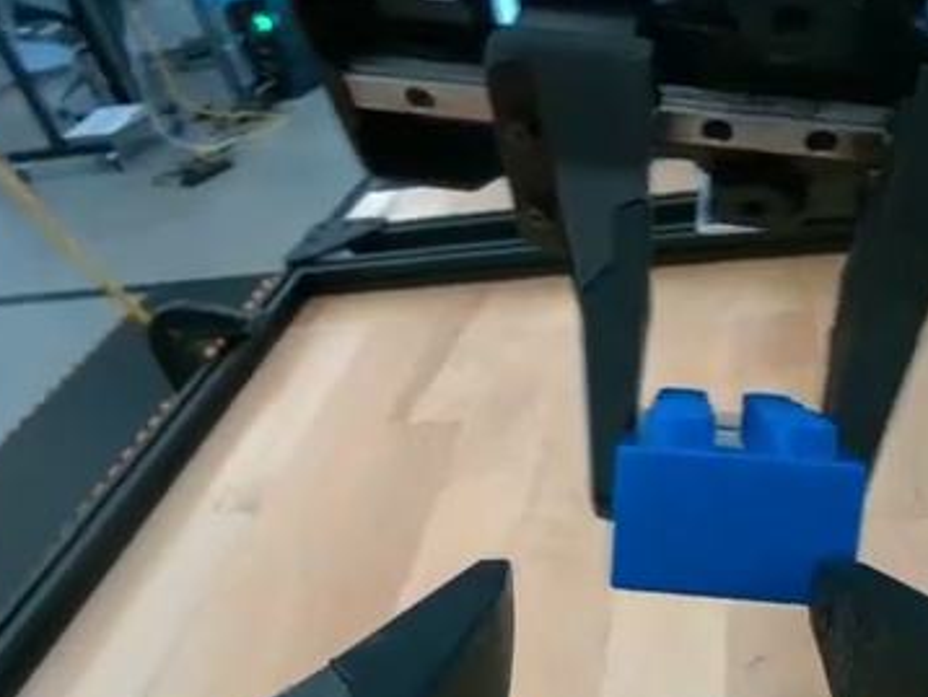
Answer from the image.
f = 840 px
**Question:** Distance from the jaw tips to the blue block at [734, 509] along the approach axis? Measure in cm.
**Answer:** Roughly 0.8 centimeters.

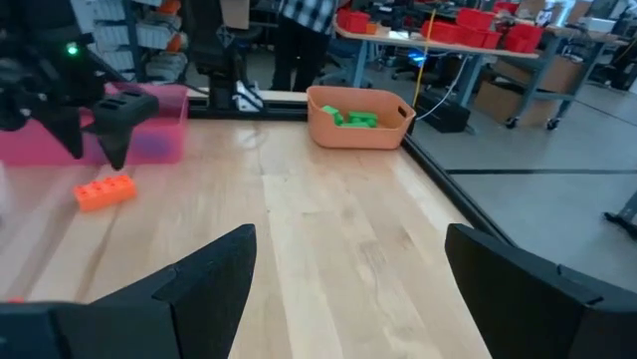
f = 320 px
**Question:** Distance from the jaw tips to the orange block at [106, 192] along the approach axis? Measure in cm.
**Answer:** Roughly 27.1 centimeters.

